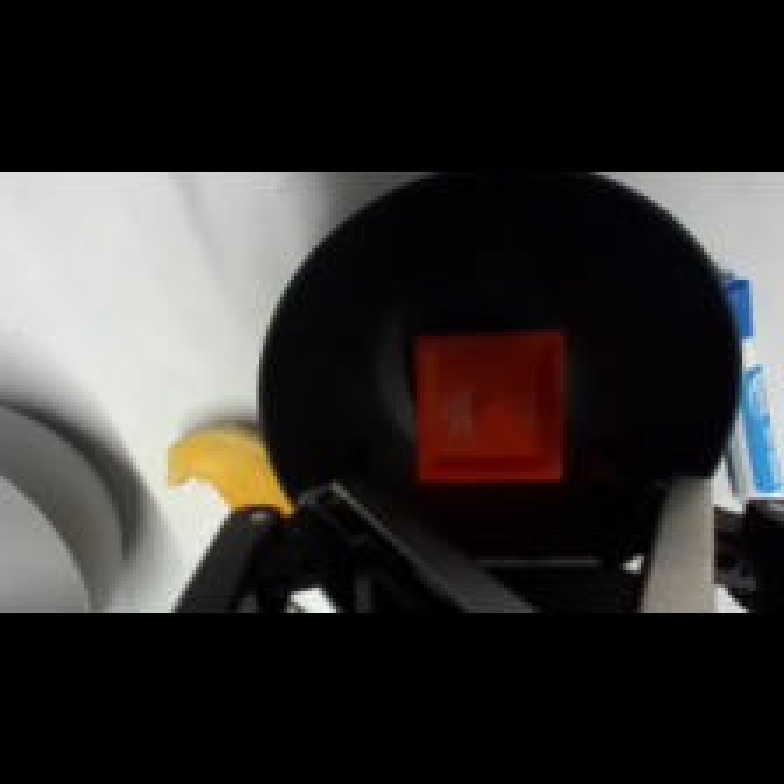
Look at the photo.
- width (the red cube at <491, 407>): 5.5 centimeters
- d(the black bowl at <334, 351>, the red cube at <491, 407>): 7.0 centimeters
